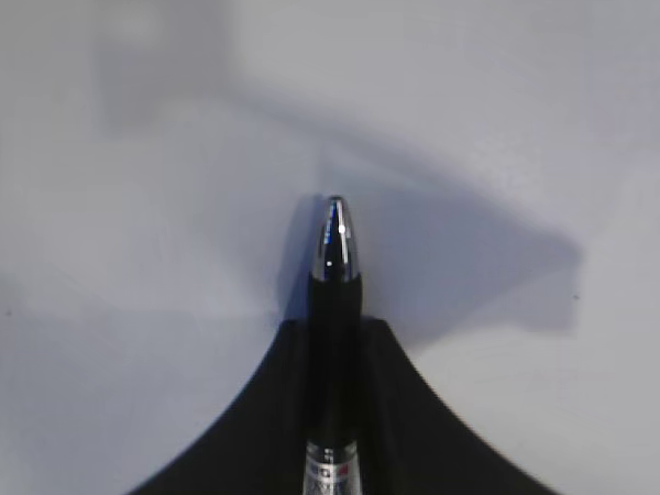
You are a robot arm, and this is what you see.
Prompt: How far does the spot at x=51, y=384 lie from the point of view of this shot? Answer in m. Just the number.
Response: 0.125

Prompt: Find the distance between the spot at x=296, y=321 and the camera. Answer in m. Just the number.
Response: 0.116

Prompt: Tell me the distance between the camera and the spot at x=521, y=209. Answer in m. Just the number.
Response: 0.108

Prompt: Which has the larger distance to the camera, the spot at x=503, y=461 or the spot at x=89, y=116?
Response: spot at x=89, y=116

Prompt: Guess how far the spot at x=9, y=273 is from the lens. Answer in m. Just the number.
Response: 0.115

